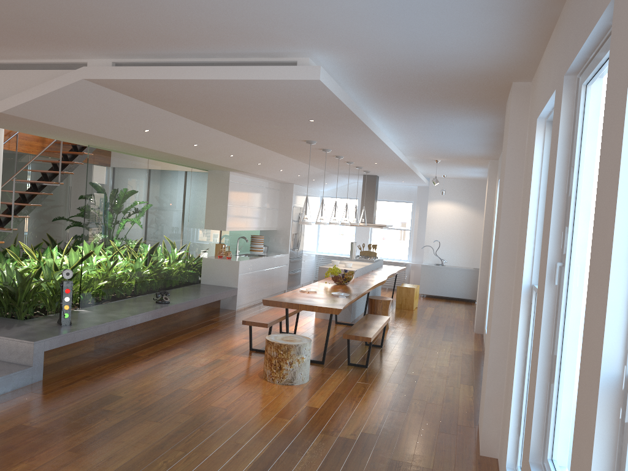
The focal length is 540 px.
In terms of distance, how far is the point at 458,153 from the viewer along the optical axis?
7936 mm

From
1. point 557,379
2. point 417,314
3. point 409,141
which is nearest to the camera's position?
point 557,379

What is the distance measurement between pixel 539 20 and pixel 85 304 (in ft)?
18.4

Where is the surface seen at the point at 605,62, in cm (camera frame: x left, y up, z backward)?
(-103, 61, -192)

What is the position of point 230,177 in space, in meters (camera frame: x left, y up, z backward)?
(1.38, 0.95, -8.95)

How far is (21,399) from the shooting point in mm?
4386

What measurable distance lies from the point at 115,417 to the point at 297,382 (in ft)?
5.75

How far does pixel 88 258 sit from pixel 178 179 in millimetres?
2209

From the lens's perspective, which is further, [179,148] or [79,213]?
[79,213]

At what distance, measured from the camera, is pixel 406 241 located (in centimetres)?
1330

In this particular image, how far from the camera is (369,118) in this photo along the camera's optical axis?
516cm

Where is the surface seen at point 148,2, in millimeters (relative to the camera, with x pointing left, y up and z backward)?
(868, 1222, -2856)

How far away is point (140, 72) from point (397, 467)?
3.26 meters

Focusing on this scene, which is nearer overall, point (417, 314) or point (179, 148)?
point (179, 148)

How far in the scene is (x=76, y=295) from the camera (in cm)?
644

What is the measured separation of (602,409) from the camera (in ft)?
4.31

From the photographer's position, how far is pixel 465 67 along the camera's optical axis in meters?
3.60

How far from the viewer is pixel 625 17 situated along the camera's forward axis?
4.49ft

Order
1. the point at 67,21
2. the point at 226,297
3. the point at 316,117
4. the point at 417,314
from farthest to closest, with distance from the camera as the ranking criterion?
the point at 417,314, the point at 226,297, the point at 316,117, the point at 67,21

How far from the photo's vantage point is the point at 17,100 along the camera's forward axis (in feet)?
13.6

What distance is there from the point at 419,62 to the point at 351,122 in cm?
148

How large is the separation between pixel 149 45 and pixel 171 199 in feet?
15.0

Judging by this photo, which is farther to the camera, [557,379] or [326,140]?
[326,140]
